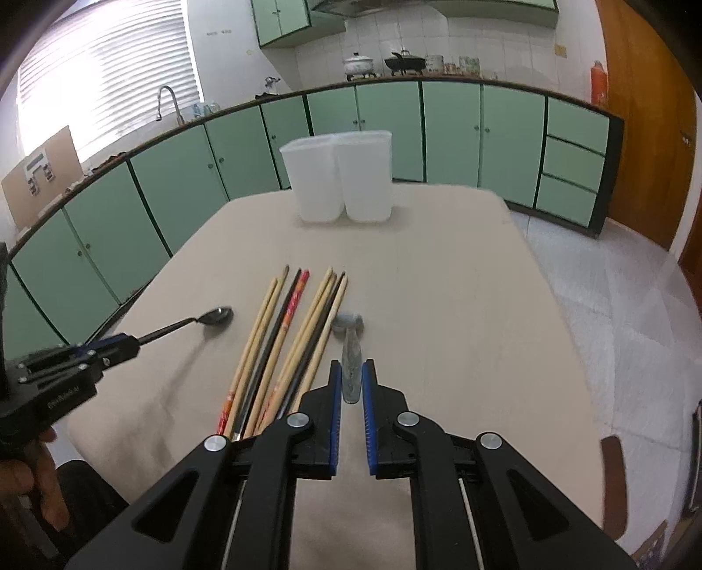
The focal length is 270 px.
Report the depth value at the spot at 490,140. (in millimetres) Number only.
1185
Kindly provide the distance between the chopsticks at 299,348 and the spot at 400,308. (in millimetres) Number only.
99
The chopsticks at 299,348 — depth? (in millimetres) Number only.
224
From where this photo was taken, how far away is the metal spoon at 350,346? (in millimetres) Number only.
144
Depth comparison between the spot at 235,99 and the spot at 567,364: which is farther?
spot at 235,99
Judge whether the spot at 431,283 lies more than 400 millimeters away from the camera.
No
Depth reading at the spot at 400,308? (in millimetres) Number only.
249
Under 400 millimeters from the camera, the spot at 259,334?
Yes
